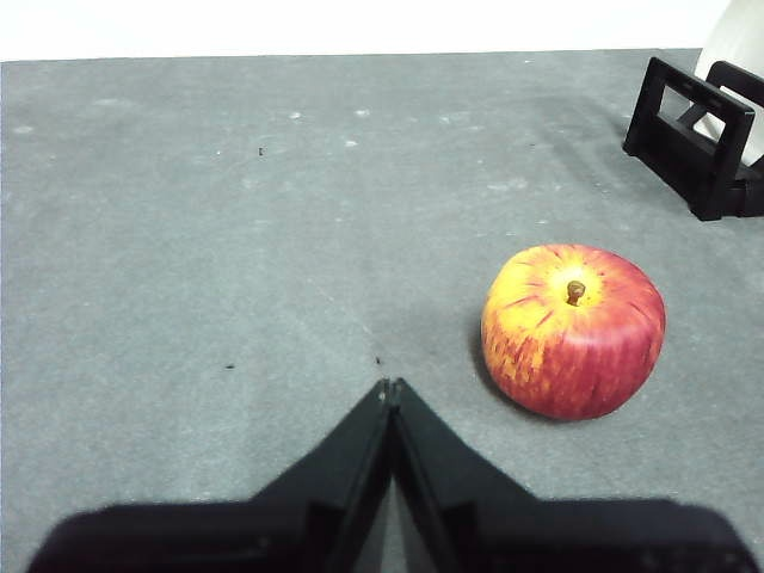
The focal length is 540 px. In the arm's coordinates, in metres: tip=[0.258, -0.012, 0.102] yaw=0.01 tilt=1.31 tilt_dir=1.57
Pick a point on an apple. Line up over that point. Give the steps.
Apple: at (574, 321)
Going straight down, the gripper lands: below the picture
Error right in the picture ~ 0.071 m
Error up in the picture ~ 0.068 m
Picture right, in the arm's axes = (cos(yaw), sin(yaw)) = (cos(0.01), sin(0.01)) = (1.000, 0.010)
Picture up, in the arm's axes = (-sin(yaw), cos(yaw)) = (-0.010, 1.000)
Move = error right * picture right + error up * picture up = 0.071 * (1.000, 0.010) + 0.068 * (-0.010, 1.000) = (0.070, 0.069) m
New position = tip + move = (0.258, -0.012) + (0.070, 0.069) = (0.328, 0.057) m
Distance to move = sqrt(0.070**2 + 0.069**2) = 0.098 m
Lined up before the move (within 0.02 m)? 0.098 >= 0.02, so no
